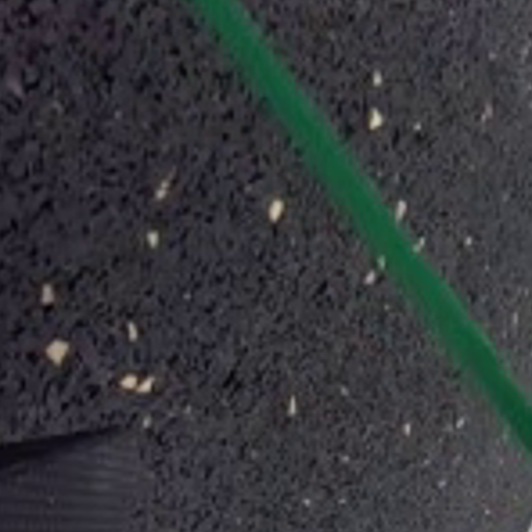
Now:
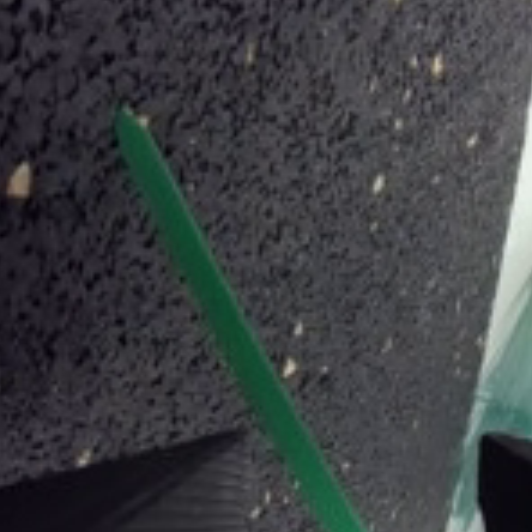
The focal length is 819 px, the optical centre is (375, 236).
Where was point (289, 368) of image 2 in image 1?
[374, 120]
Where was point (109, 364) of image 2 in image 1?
[171, 93]
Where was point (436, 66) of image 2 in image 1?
out of view
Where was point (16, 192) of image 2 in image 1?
out of view
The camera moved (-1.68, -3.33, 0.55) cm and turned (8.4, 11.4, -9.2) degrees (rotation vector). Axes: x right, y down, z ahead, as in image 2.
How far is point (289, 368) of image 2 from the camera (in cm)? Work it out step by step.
Same point in image 1: (374, 120)
Lens distortion: small
With the camera's turn undone = (374, 120) rotated by (-8.4, -11.4, 9.2) degrees = (219, 228)
Parallax in y = 228 − 368 = -140 px
Pixels from centre = 228 − 236 = -8 px
Depth = (focal length × move down − pixels from centre × move ahead) / parallax = (819 × (-3.33) − (-8) × 0.55) / (-140) = (-2727.27 − (-4.4)) / (-140) = -2722.87 / (-140) = 19.4 cm
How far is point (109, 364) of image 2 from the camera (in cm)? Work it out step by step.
Same point in image 1: (171, 93)
Lens distortion: too large to triangulate
Estimated depth ≈ 12.6 cm
